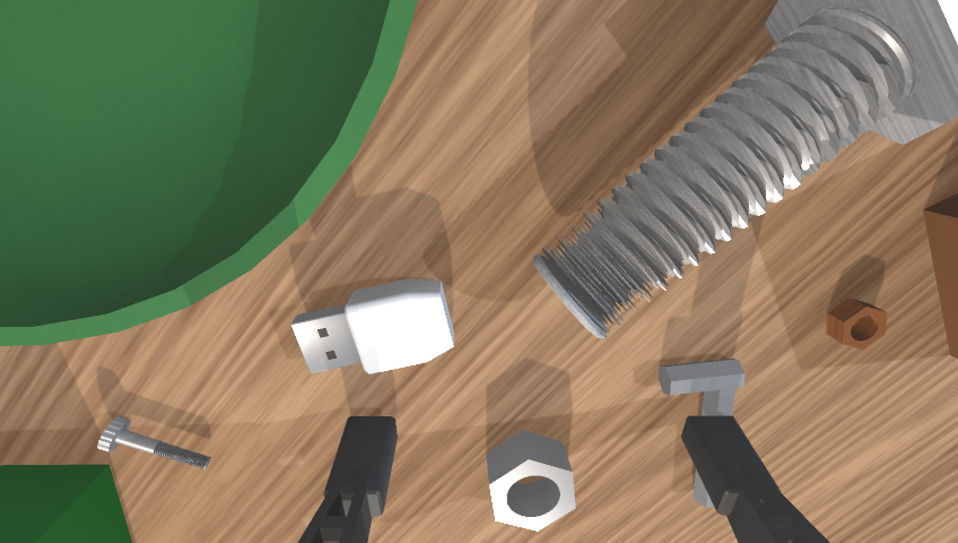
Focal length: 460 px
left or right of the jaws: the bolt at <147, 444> left
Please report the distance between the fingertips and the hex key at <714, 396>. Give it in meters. 0.041
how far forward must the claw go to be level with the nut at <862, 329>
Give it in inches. 0.4
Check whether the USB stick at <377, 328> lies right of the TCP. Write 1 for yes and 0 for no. 0
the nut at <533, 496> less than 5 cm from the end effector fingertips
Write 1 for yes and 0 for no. 1
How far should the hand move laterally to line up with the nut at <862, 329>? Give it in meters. right by 0.074
